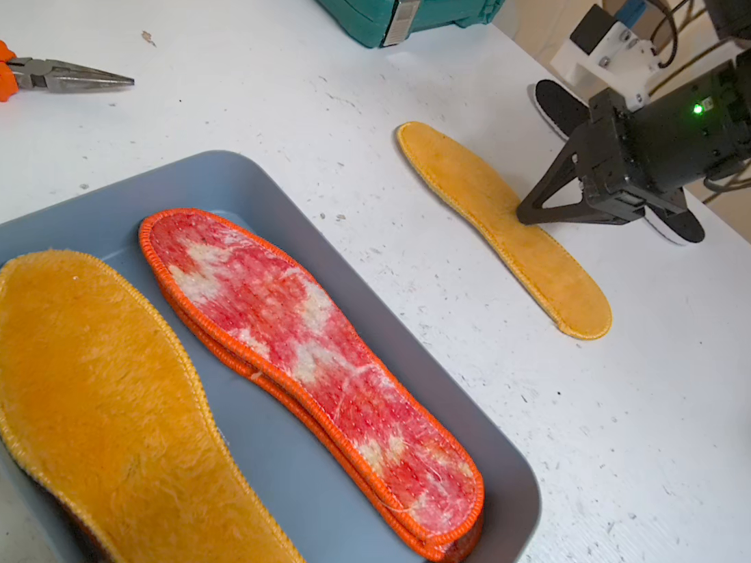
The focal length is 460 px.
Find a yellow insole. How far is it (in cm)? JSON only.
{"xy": [456, 174], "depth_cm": 40.2}
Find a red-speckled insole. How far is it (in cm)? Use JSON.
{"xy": [237, 288], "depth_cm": 26.2}
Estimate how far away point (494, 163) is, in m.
0.44
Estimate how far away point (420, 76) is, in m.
0.48
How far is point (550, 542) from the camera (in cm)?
26.5
